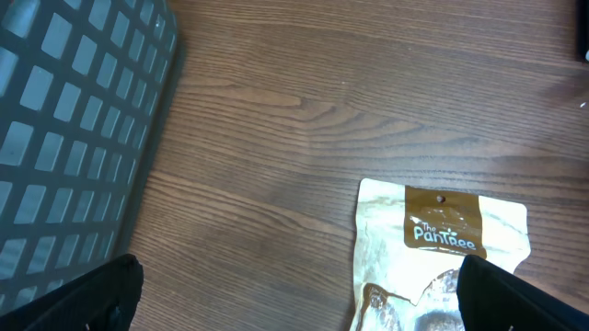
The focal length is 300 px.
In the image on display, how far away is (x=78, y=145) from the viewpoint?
0.733 feet

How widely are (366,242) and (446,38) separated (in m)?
0.238

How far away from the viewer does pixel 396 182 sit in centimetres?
30.5

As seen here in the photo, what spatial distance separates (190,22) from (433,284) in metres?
0.408

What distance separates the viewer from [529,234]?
0.278 meters

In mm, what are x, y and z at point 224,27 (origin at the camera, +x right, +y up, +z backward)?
(-89, 174, -370)

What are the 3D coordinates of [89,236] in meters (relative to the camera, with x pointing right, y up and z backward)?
(-0.178, -0.060, -0.255)

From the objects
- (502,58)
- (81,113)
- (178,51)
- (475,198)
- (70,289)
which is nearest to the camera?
(70,289)

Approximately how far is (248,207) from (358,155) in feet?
0.426

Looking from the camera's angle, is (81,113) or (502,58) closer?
(81,113)

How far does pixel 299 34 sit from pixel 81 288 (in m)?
0.343

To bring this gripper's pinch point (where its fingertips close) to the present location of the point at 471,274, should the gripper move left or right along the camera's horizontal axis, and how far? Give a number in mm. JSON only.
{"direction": "right", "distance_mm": 49}

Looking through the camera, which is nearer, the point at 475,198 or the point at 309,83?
the point at 475,198

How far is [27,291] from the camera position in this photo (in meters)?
0.206

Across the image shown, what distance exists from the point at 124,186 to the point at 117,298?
241 mm

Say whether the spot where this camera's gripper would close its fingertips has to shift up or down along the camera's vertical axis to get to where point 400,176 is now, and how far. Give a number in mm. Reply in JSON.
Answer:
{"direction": "up", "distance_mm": 23}

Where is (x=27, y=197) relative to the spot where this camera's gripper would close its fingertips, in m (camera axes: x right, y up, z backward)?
(-0.173, 0.014, -0.096)

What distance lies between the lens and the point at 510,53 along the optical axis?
0.312m

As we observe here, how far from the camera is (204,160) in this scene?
0.340 m

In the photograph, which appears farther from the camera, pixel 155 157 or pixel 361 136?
pixel 155 157

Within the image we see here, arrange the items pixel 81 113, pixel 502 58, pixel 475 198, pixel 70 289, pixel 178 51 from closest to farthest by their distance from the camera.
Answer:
pixel 70 289 < pixel 81 113 < pixel 475 198 < pixel 502 58 < pixel 178 51

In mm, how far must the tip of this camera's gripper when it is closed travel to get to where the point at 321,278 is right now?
218

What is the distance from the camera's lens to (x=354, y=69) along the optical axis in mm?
334

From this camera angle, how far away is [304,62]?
1.131 ft

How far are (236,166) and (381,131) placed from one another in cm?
16.2

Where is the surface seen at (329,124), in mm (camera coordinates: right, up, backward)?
(37, 46, -326)

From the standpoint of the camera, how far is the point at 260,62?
0.353 m
